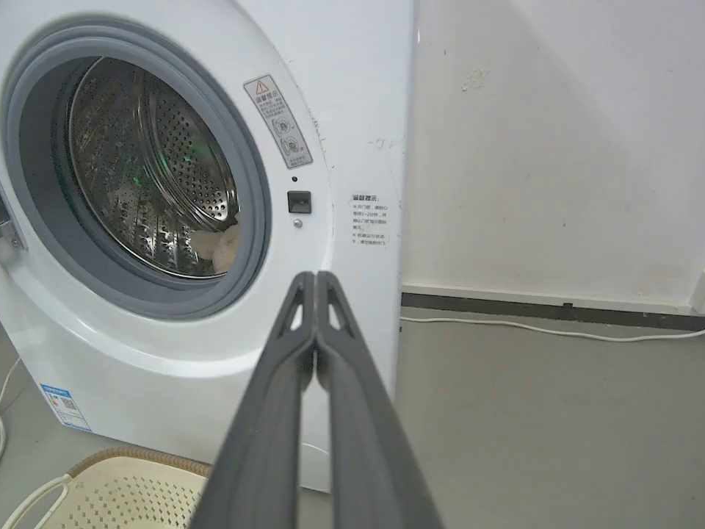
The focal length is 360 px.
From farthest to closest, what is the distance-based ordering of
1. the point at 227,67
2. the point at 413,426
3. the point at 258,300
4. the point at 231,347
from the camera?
1. the point at 413,426
2. the point at 231,347
3. the point at 258,300
4. the point at 227,67

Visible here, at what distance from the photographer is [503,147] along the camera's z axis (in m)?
0.788

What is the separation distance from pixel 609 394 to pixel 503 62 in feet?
2.209

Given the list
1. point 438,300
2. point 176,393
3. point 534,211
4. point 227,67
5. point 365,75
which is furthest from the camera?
point 438,300

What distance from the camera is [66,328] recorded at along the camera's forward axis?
1.546 feet

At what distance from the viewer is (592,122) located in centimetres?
74.2

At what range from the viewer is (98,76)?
410 millimetres

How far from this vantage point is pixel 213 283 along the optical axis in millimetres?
477

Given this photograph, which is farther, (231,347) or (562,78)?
(562,78)

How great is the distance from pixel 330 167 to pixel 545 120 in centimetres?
63.3

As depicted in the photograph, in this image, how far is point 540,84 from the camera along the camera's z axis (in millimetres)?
725

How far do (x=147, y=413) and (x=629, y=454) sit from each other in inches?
31.50

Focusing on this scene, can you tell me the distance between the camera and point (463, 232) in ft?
2.921

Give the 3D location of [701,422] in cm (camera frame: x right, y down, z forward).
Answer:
(62.6, 28.5, 69.5)

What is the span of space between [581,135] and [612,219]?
0.197 meters

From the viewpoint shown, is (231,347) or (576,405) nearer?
(231,347)

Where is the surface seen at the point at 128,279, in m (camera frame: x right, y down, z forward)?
(-0.320, 0.021, 0.476)

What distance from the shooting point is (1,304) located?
0.475 m

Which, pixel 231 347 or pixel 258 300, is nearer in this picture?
pixel 258 300

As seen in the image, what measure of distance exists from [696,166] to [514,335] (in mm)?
483

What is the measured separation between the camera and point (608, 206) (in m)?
0.810

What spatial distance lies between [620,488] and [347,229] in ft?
2.055

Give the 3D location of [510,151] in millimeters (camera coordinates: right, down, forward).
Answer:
(326, -235, 789)
